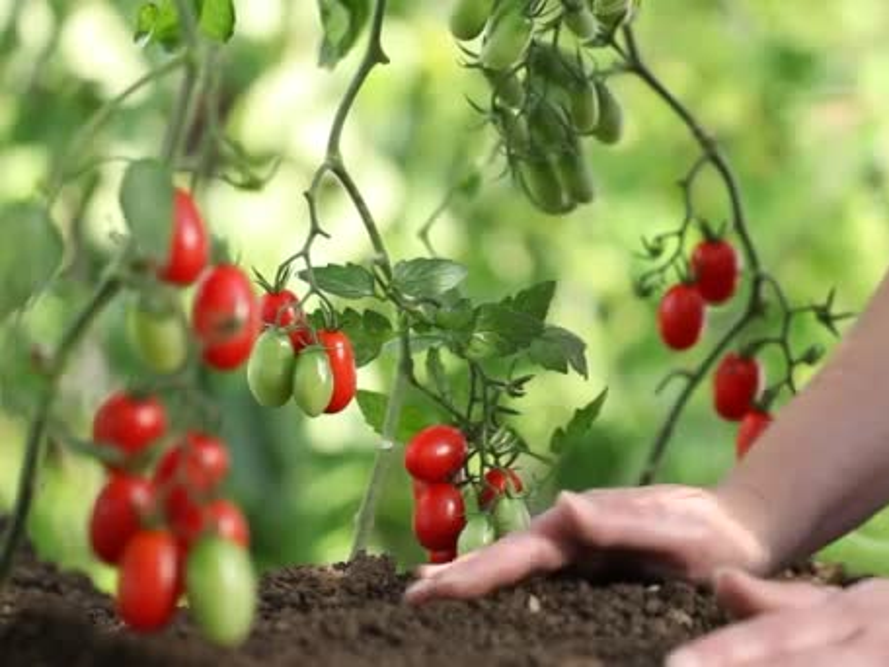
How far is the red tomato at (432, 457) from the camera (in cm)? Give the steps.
Edges: (404, 453), (467, 453)
Physical span ≈ 3.0 cm
Span in the image = 467 − 404 = 63 px
Focal length ≈ 4420 px
Distance = focal length × physical span ÷ span in the image = 4420 × 3.0 ÷ 63 = 210.5 cm
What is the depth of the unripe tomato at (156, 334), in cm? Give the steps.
Edges: (156, 310), (156, 373)
Physical span ≈ 2.5 cm
Span in the image = 373 − 310 = 63 px
Distance = focal length × physical span ÷ span in the image = 4420 × 2.5 ÷ 63 = 175.4 cm
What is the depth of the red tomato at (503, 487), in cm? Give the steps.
Edges: (481, 488), (523, 487)
Physical span ≈ 2.0 cm
Span in the image = √((523 − 481)² + (488 − 487)²) = 42 px
Distance = focal length × physical span ÷ span in the image = 4420 × 2.0 ÷ 42 = 210.5 cm
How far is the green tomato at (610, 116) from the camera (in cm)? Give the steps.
Edges: (606, 84), (604, 144)
Physical span ≈ 3.0 cm
Span in the image = √((606 − 604)² + (144 − 84)²) = 60 px
Distance = focal length × physical span ÷ span in the image = 4420 × 3.0 ÷ 60 = 221.0 cm
